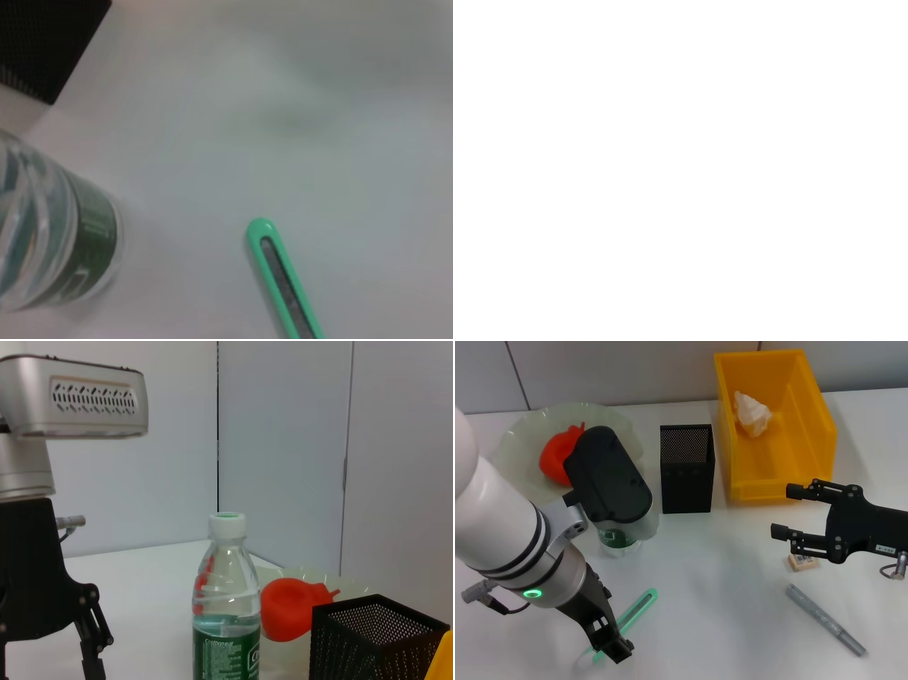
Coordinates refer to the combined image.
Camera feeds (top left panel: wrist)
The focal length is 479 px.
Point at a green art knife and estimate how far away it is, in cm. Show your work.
Position in the image: (283, 284)
Edge pixels: (267, 289), (297, 275)
Span in the image = √((297 - 267)² + (289 - 275)²) = 33 px
Actual span ≈ 1.6 cm
Distance from the camera = focal length · actual span / span in the image = 479 · 1.6 / 33 = 23.2 cm
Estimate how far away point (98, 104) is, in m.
0.263
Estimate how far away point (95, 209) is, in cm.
19.2
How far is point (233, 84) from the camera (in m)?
0.267
